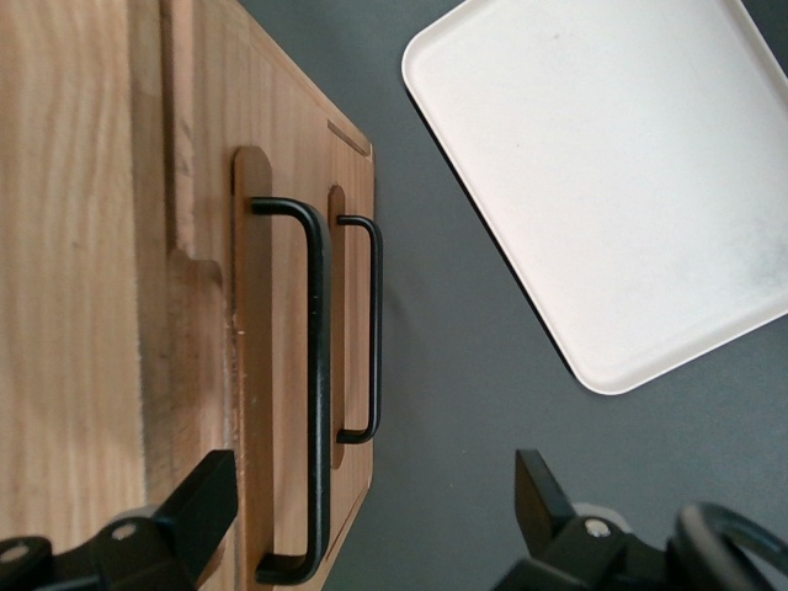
Would moving the gripper 45 centimeters in its pointing direction leave it still before the bottom handle @ (373, 334)?
Answer:
nope
